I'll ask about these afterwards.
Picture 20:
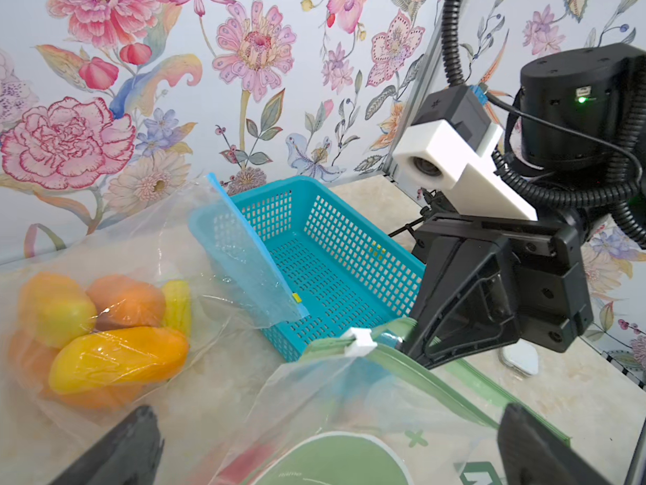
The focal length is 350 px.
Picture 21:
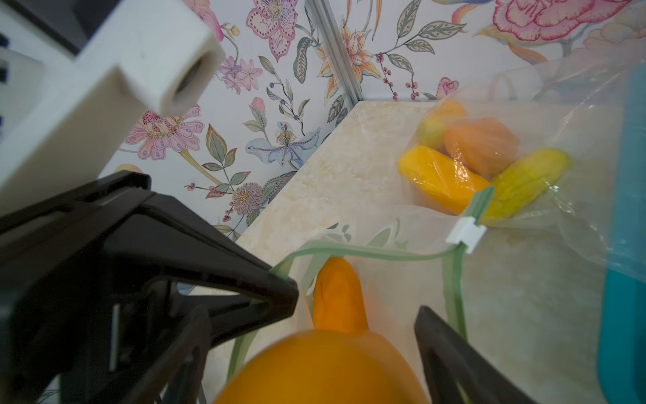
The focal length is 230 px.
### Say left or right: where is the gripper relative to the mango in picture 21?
left

